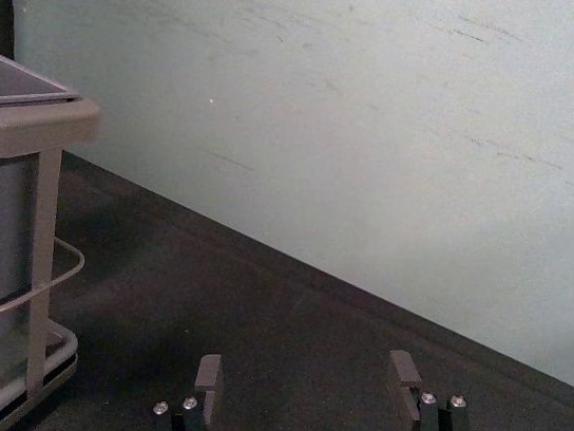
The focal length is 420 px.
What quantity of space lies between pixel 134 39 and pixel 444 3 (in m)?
0.509

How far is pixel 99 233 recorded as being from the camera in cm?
37.1

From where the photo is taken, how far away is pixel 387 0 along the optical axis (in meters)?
0.593

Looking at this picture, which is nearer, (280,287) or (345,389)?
(345,389)

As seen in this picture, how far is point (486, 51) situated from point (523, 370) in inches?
16.72

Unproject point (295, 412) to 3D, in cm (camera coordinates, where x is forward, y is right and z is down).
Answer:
(27.3, 0.6, 12.9)

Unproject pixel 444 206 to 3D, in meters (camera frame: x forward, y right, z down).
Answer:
(0.675, 0.254, -0.014)

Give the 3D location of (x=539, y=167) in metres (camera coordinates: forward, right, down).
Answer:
(0.616, 0.372, -0.071)

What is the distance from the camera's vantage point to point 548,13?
0.548 m

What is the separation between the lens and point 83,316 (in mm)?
285

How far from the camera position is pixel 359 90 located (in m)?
0.648

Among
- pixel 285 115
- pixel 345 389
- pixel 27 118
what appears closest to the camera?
pixel 27 118

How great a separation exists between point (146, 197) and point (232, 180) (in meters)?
0.324

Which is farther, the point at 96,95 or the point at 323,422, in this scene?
the point at 96,95

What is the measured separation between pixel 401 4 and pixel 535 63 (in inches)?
7.91

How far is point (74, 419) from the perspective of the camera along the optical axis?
0.221m

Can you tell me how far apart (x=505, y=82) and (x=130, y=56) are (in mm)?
617

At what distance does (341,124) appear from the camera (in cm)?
67.4

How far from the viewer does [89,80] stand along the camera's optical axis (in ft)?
2.545

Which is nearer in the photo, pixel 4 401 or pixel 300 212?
pixel 4 401

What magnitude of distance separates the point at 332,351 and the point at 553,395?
0.209m

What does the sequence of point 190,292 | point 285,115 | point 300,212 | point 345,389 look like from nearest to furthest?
point 345,389
point 190,292
point 285,115
point 300,212

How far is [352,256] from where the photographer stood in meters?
0.752
